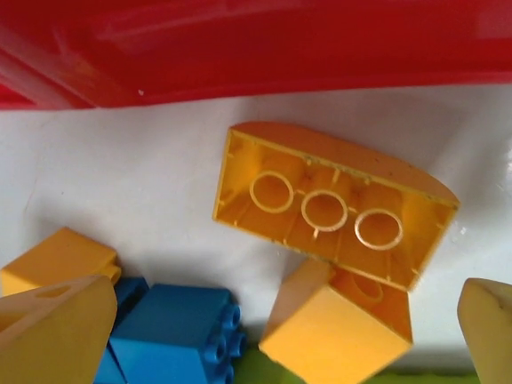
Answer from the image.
Query: Quick question, how long is the yellow lego at (321, 195)?
Result: 63 millimetres
Query: With the gripper opened to 64 millimetres, will the yellow lego at (321, 195) fit between the fingers?
Result: yes
Query: Tell me the distance from the viewpoint to the yellow lego at (321, 195).
Result: 106 millimetres
Query: Need depth of the yellow-orange lego at (339, 325) from the camera.
Result: 103 millimetres
